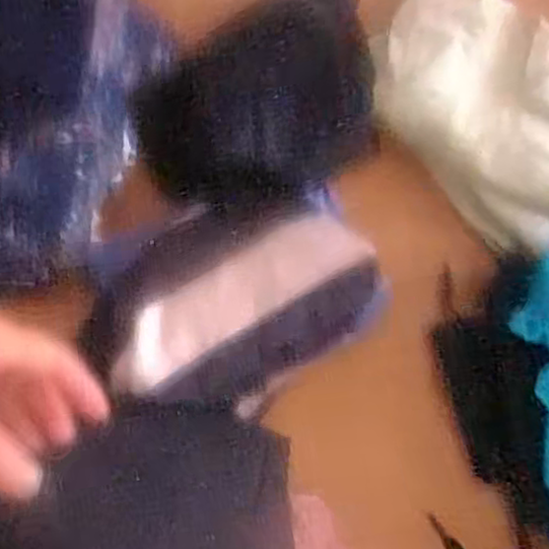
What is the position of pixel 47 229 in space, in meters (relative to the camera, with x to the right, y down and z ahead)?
(-0.207, -0.041, 0.609)

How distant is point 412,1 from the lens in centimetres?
82.4

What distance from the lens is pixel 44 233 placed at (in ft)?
2.00

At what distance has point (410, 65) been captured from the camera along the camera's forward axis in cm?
79.0

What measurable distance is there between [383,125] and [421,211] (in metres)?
0.10

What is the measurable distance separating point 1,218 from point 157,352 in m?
0.18

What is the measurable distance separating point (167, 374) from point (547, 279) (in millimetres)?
351

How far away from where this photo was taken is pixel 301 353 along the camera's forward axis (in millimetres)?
626

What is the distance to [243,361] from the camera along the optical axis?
608 mm

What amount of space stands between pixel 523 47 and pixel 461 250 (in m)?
0.24

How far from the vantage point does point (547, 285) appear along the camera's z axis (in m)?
0.68

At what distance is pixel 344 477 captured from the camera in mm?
656

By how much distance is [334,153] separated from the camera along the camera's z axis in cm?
74.2

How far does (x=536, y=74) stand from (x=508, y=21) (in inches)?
3.28

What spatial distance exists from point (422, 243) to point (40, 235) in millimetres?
377

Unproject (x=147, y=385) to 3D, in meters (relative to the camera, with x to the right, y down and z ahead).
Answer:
(-0.109, 0.095, 0.576)

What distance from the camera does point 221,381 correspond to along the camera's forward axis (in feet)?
1.96

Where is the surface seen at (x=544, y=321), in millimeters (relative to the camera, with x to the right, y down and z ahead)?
(228, 44, 662)
